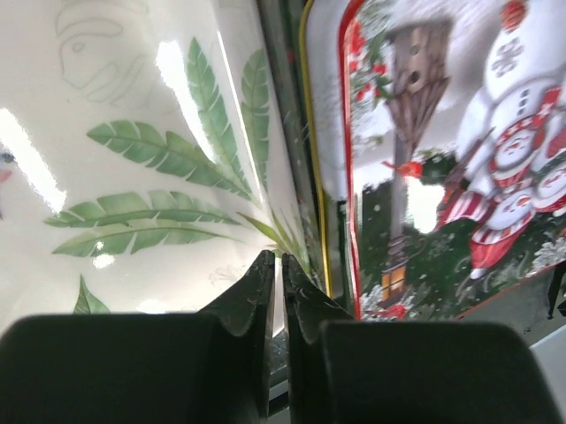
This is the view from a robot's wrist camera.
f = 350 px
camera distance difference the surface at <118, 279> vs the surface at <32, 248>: 21 millimetres
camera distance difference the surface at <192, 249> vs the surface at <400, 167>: 52 millimetres
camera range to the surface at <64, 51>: 115 millimetres
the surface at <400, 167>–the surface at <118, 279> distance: 131 millimetres
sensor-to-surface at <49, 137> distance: 124 millimetres
